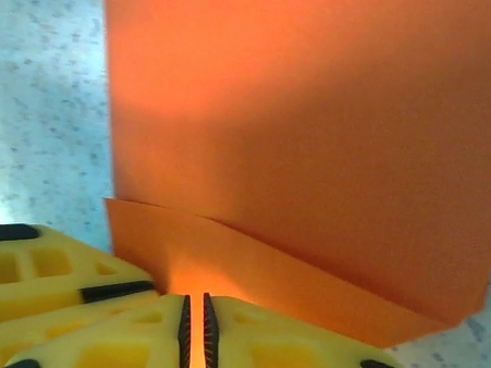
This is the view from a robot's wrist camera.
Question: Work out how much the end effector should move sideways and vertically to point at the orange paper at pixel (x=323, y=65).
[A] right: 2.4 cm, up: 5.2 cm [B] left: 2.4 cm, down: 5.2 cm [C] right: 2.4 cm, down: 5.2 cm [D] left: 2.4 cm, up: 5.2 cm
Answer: A

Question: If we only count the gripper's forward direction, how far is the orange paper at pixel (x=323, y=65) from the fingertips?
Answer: 1.3 cm

